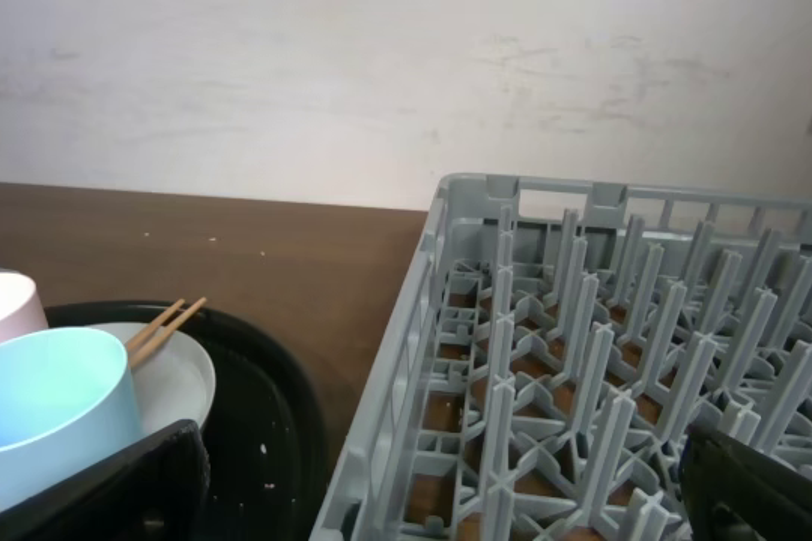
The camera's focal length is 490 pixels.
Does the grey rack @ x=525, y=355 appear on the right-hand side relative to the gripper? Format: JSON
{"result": true}
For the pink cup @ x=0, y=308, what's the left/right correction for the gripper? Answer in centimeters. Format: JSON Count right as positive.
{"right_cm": -25.3}
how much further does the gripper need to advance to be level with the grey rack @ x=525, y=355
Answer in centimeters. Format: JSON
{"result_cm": 23.5}
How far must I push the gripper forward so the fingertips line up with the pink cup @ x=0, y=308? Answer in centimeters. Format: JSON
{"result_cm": 17.1}
